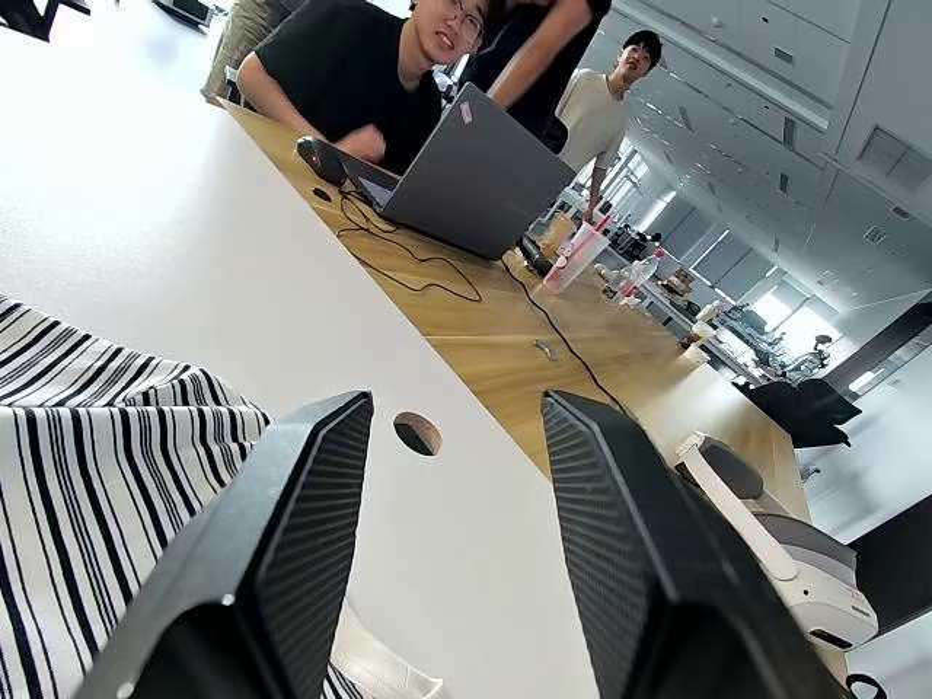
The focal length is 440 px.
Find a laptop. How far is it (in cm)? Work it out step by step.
Location: (484, 178)
Endpoints: (405, 224), (503, 113)
Size in the image = sqrt((503 - 405)**2 + (224 - 113)**2) = 148 px
Physical size ~ 22.4 cm
Depth = focal length * physical size / size in the image = 440 * 22.4 / 148 = 66.6 cm
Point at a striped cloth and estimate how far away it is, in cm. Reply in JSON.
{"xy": [121, 440], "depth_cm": 22.2}
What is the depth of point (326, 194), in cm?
64.5
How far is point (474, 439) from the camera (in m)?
0.42
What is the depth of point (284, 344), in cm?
35.7
